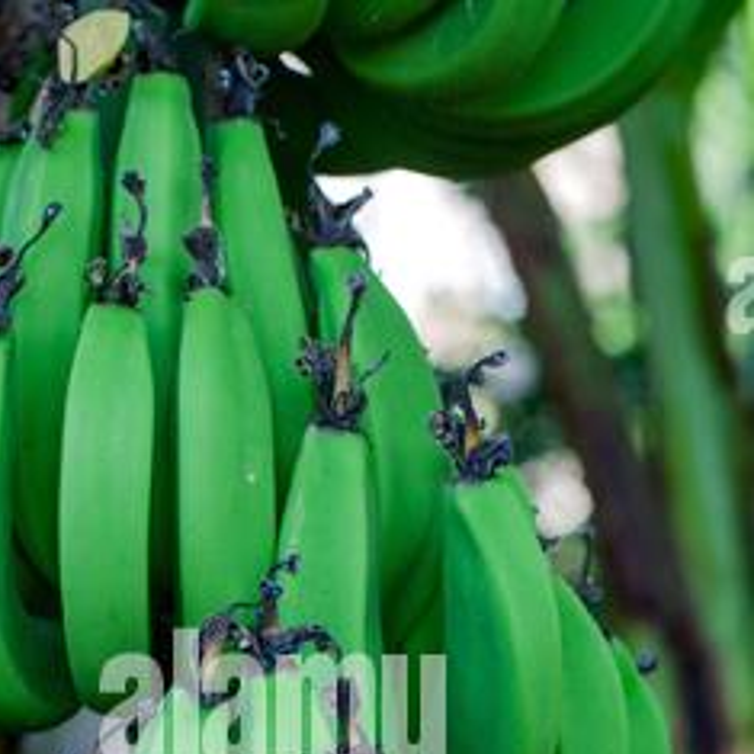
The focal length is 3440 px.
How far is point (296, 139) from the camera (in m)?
1.356
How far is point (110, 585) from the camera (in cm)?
119.0
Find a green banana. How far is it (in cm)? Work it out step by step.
Location: (110, 479)
Endpoints: (97, 704), (136, 178)
Span in the image = √((136 - 97)² + (704 - 178)²) = 527 px
Physical span ≈ 18.2 cm
Depth = focal length × physical span / span in the image = 3440 × 18.2 / 527 = 118.8 cm
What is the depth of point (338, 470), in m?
1.183
